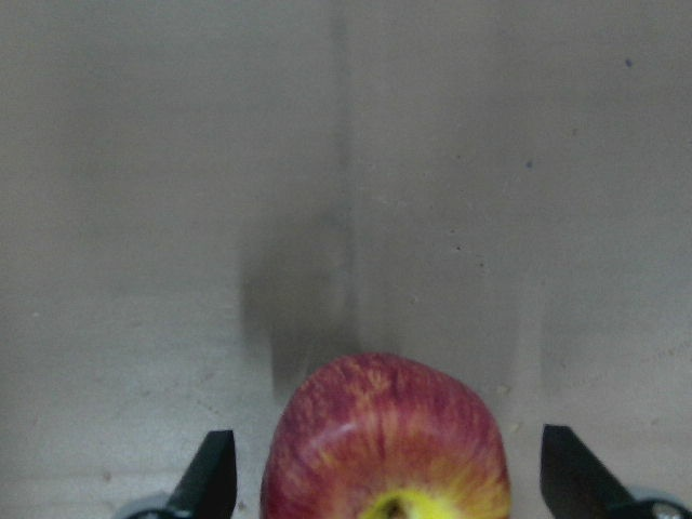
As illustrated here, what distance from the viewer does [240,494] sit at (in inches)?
6.56

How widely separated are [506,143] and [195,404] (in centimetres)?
13.4

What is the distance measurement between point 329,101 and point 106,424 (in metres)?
0.13

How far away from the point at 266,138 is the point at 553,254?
0.10m

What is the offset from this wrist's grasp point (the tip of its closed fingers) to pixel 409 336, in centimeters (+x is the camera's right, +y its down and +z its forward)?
(0.8, -3.3, 0.7)

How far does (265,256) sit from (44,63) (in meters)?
0.09

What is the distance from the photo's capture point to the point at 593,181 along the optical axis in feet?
0.55

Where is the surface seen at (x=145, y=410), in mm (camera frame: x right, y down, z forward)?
(-68, 51, 164)

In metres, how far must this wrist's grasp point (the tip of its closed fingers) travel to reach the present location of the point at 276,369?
0.04

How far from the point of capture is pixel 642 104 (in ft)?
0.55

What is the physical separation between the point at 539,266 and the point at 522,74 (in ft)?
0.21

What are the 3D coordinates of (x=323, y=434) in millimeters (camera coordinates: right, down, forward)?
(-6, 40, 111)

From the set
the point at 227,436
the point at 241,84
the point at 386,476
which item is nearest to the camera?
the point at 386,476

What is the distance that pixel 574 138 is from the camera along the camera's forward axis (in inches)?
6.53

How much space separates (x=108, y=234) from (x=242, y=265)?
0.144 ft

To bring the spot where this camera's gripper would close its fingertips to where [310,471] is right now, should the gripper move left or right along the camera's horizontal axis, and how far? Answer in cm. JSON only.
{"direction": "left", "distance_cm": 2.0}

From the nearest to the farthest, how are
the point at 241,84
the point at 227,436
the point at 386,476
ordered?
the point at 386,476 → the point at 227,436 → the point at 241,84

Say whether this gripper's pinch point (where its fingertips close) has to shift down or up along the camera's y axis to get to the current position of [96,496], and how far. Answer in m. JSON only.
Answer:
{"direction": "down", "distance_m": 0.020}

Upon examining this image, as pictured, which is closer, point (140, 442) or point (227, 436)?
point (227, 436)

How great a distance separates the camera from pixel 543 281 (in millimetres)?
168

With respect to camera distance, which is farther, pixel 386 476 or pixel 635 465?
pixel 635 465

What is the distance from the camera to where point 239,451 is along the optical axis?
166mm

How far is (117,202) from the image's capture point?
16.0cm

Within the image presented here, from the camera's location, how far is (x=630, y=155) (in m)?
0.17

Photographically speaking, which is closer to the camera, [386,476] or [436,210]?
[386,476]

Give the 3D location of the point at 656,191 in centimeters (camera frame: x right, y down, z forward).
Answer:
(10.3, -2.2, 16.8)

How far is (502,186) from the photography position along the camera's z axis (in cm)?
16.6
